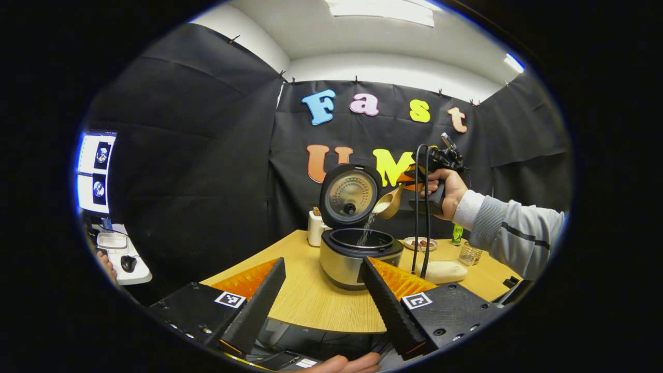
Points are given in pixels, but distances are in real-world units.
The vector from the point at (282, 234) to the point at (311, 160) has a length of 23 inches.
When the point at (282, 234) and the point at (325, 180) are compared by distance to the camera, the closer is the point at (325, 180).
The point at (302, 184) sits 40 inches from the camera.
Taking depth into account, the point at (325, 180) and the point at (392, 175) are 26 inches apart.
